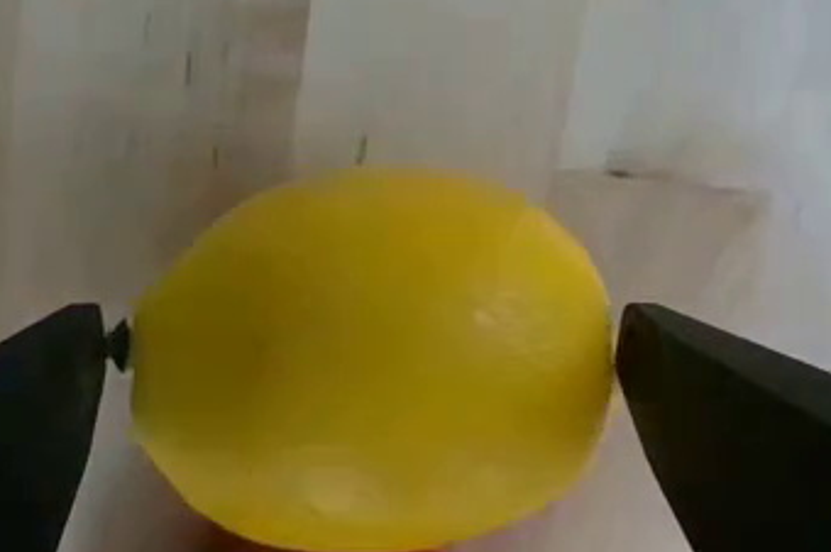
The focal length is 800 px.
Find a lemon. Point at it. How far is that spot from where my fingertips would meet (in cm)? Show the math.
Where the fingertips would meet: pixel (382, 347), depth ≈ 10.9 cm
Lemon: pixel (372, 362), depth ≈ 8.9 cm
Ahead = object depth - fingertip depth = 8.9 - 10.9 = -2.0 cm
Right of the fingertips ≈ -0.3 cm
Down from the fingertips ≈ -0.2 cm
Total distance = sqrt(ahead^2 + right^2 + down^2) = sqrt((-2.0)^2 + (-0.3)^2 + (-0.2)^2) = 2.0 cm
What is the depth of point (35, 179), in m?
0.125
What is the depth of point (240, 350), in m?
0.092
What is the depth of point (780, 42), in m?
0.140
